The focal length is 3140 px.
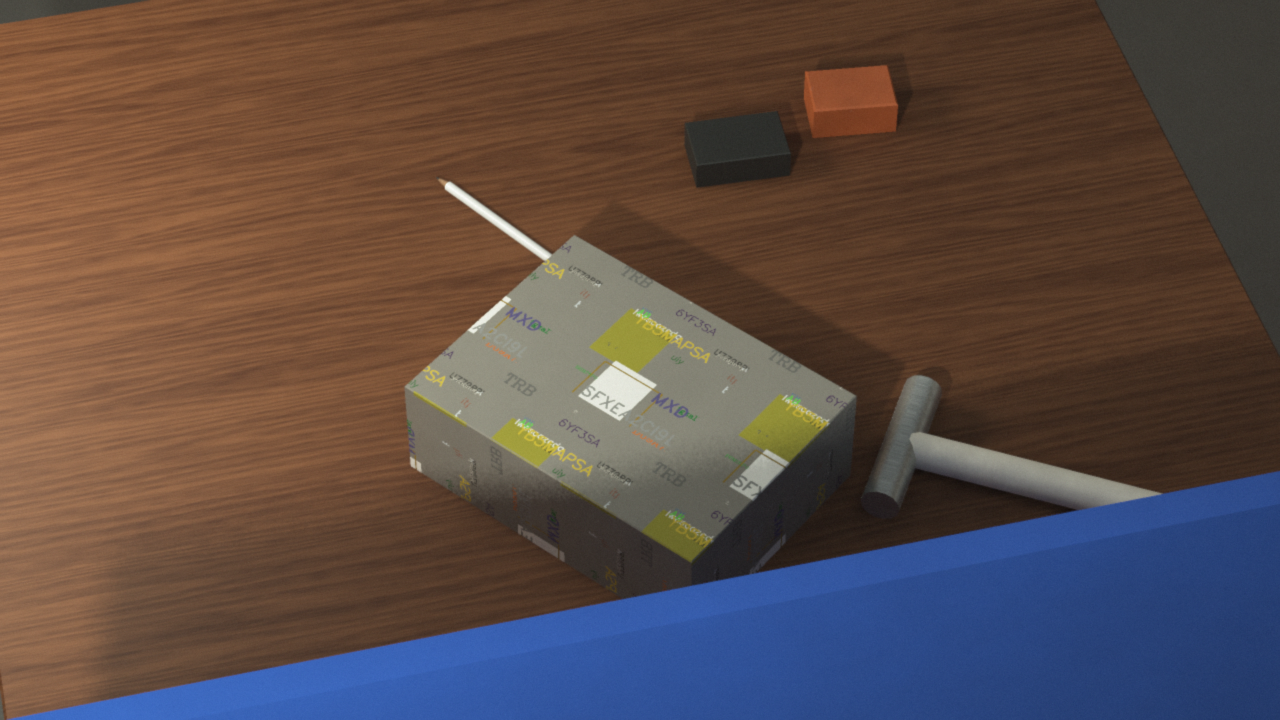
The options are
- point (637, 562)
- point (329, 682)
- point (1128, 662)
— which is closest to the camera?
point (329, 682)

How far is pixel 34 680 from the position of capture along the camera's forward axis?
2.02 m

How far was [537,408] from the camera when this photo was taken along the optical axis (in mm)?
2069

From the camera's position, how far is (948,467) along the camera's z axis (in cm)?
212.1

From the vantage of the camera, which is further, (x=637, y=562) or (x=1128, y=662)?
(x=637, y=562)

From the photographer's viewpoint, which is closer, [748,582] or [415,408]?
[748,582]

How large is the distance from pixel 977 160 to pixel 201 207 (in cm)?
57.7

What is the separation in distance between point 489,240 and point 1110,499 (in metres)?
0.50

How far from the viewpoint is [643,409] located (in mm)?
2068

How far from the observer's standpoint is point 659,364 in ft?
6.87

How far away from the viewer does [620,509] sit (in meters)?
2.01

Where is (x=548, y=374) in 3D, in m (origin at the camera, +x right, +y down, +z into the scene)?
(-0.061, 0.010, 2.089)

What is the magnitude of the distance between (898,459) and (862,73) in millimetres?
378

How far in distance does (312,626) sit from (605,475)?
0.22 metres

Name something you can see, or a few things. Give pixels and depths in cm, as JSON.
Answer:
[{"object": "block", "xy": [850, 101], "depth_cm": 234.4}]

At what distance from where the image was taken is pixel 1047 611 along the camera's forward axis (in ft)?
5.20

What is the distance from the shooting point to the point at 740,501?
201.6 cm

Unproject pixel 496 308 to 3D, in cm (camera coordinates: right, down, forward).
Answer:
(-9.7, -3.5, 212.9)
